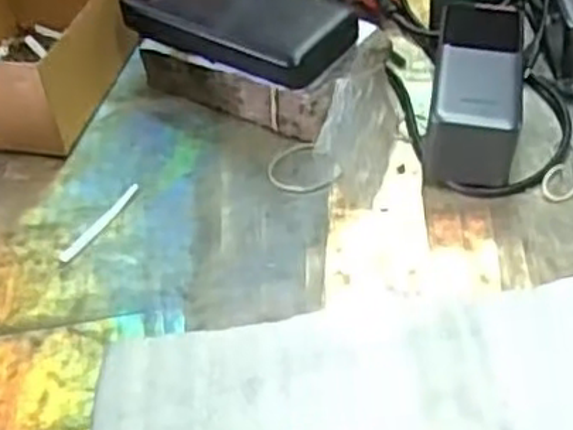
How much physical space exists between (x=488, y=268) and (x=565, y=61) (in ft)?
0.652

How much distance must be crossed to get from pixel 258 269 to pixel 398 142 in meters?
0.140

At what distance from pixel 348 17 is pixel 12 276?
0.265 metres

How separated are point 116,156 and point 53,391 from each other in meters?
0.185

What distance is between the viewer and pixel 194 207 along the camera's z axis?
21.65 inches

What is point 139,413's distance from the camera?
43.6 cm

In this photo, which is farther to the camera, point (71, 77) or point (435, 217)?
point (71, 77)

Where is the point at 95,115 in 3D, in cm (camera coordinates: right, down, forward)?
(-13.2, -6.9, 61.9)

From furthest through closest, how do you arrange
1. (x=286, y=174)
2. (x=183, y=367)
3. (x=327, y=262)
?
(x=286, y=174)
(x=327, y=262)
(x=183, y=367)

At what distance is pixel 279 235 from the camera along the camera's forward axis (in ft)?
1.731

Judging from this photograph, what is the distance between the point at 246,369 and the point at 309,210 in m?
0.128

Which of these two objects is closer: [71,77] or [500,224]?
[500,224]

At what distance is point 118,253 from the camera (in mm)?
523

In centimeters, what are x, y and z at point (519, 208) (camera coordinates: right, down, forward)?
(14.0, -0.4, 52.9)

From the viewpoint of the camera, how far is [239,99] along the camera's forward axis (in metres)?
0.600

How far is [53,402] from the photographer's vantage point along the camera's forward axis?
0.451 m

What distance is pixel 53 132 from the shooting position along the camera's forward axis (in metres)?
0.575

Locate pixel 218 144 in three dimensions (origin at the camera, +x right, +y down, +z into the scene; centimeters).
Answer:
(-4.5, -4.7, 59.2)

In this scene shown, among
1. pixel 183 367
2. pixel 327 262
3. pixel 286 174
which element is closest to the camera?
pixel 183 367

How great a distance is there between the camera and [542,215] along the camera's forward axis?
52.2cm

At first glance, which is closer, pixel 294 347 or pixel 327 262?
pixel 294 347

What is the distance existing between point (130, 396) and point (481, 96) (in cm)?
26.0

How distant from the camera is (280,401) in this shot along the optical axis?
1.423 feet
